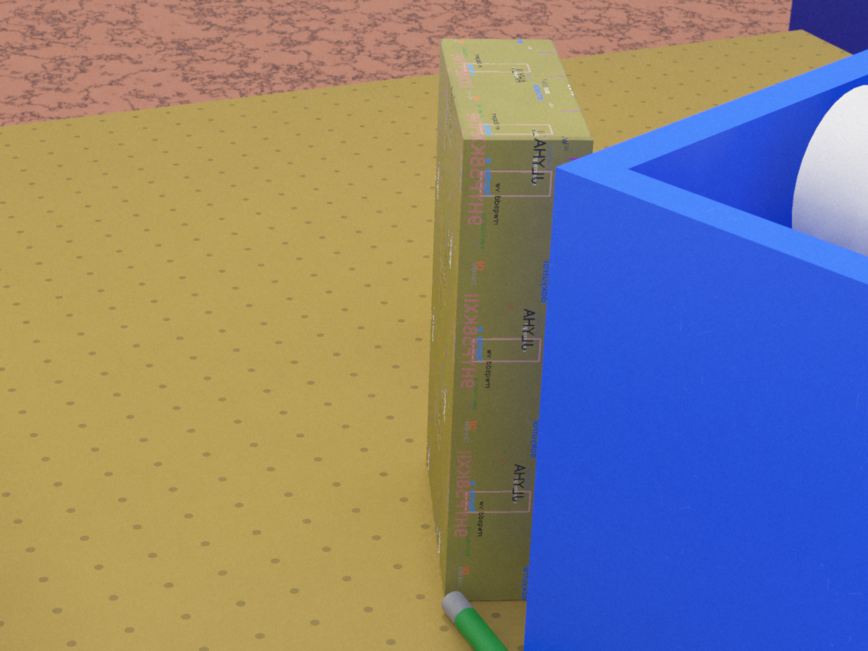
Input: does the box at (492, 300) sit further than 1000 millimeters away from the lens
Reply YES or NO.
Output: NO
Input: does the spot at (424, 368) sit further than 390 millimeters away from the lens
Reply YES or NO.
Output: YES
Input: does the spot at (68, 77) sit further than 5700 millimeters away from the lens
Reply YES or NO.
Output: NO
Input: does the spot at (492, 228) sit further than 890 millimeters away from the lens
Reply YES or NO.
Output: NO
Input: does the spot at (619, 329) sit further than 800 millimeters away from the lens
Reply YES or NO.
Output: NO
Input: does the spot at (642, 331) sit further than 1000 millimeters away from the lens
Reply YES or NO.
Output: NO
